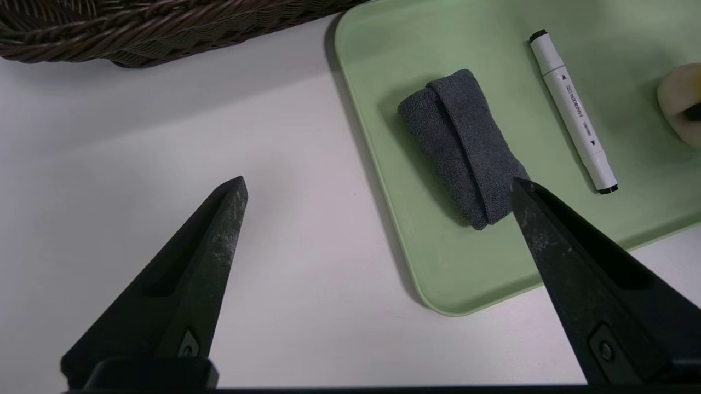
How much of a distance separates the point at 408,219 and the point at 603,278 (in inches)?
8.52

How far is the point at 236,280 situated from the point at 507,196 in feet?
0.709

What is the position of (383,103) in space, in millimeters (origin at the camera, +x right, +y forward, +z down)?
(29, 301, -81)

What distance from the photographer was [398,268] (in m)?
0.290

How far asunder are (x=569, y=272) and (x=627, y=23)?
1.212 feet

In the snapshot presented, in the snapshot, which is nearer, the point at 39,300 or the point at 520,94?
the point at 39,300

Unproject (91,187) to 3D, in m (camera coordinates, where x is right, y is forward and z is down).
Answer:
(-0.202, 0.274, -0.009)

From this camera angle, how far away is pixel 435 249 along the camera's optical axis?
0.293 m

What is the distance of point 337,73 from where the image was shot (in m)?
0.302

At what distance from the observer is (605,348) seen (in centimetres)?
7.6

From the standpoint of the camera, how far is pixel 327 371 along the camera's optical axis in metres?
0.276

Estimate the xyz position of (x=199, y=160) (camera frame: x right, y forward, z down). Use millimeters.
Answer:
(-121, 283, -31)

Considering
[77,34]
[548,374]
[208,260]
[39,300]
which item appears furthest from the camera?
[548,374]

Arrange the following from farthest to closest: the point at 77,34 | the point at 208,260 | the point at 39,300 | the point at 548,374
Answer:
the point at 548,374 → the point at 39,300 → the point at 77,34 → the point at 208,260

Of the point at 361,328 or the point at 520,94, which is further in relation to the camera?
the point at 520,94

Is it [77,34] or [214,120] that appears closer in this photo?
[77,34]

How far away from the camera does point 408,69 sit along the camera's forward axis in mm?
306

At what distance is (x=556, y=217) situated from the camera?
0.098m

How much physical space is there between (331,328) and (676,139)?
1.169 feet

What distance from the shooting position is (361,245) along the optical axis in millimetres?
289

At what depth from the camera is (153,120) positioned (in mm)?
283

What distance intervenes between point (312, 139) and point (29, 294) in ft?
0.800
